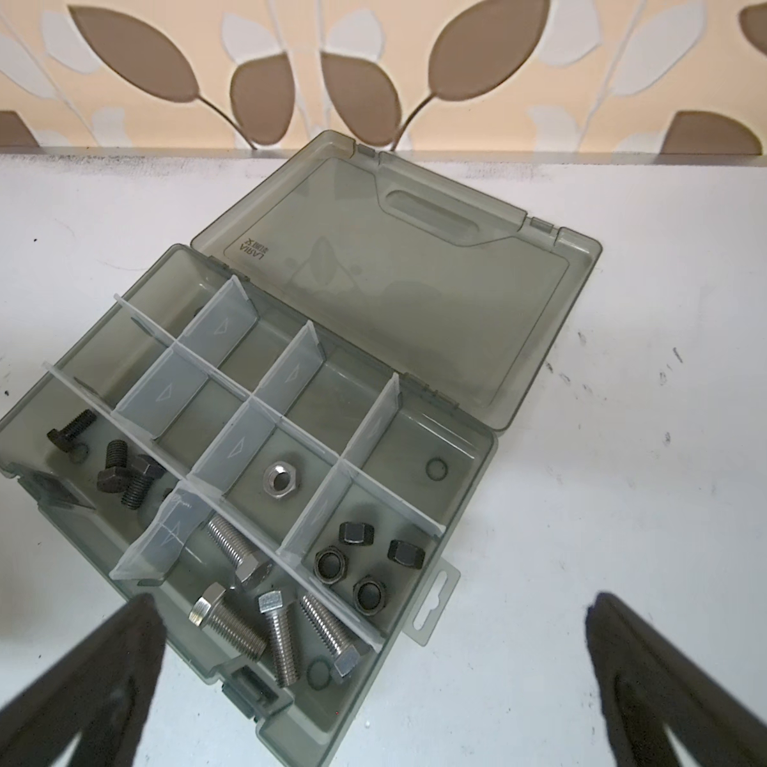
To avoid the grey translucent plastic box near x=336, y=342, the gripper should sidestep right.
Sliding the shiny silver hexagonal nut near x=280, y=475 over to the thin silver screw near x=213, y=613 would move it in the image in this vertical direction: down.
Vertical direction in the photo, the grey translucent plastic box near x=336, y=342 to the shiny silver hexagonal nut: down.
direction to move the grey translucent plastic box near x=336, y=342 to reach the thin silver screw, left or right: left
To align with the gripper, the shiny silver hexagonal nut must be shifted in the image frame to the right.
